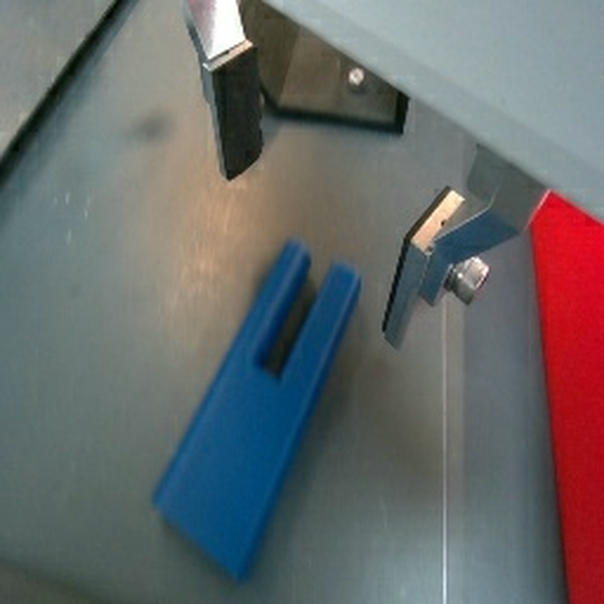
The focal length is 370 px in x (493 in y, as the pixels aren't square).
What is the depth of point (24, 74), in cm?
22.7
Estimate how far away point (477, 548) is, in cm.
12.8
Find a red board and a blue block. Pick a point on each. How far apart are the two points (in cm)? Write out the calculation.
Red board: pixel (569, 244), depth ≈ 15.0 cm
Blue block: pixel (220, 487), depth ≈ 12.5 cm
Gap in the image plane ≈ 15.3 cm
Depth gap = 15.0 − 12.5 = 2.5 cm
Straight-line distance = √(gap in the image plane² + depth gap²) = √(15.3² + 2.5²) = 15.5 cm
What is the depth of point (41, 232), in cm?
19.8
